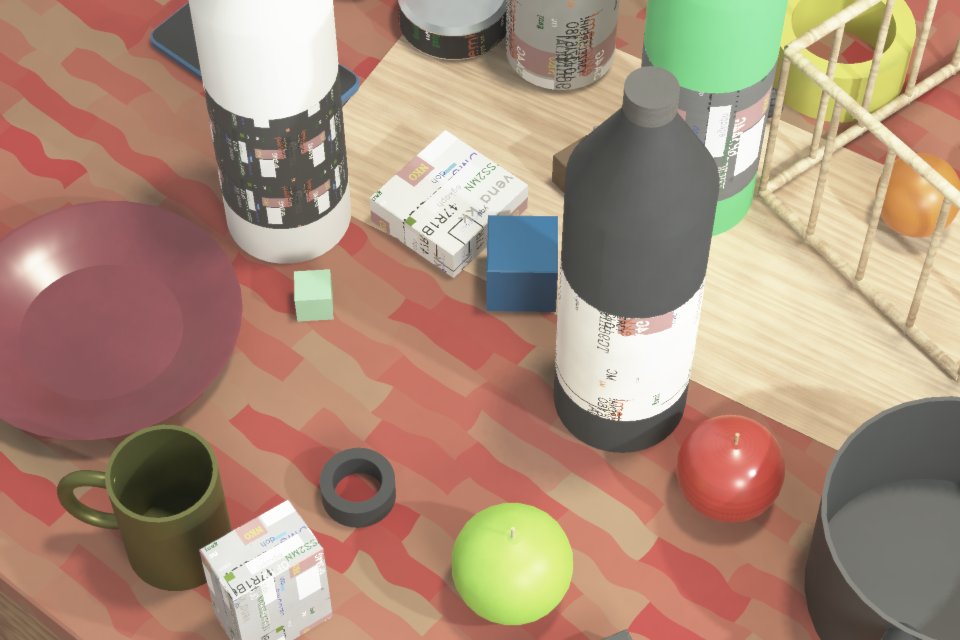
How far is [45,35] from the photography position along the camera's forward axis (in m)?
1.525

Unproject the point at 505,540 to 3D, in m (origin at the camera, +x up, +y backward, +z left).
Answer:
(-0.131, -1.205, -0.015)

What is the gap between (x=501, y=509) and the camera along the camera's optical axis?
4.014 ft

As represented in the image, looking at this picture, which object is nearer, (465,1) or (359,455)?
(359,455)

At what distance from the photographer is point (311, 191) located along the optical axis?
53.02 inches

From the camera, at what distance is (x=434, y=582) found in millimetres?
1265

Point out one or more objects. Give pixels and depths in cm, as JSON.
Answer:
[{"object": "mug", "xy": [158, 489], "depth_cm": 127.9}, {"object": "cube", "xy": [313, 295], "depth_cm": 135.9}]

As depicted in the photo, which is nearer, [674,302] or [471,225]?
[674,302]

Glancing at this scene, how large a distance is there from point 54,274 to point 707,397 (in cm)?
45.5

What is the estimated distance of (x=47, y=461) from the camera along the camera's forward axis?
1.315m

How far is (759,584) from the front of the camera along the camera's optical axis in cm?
126.4

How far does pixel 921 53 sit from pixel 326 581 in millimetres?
580

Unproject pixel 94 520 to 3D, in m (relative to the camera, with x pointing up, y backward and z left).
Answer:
(-0.125, -1.260, 0.240)

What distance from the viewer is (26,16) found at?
60.46 inches

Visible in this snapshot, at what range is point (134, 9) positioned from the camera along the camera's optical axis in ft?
5.051

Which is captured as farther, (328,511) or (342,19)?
(342,19)

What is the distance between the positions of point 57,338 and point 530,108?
0.382 m

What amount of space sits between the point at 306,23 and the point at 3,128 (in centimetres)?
35.3
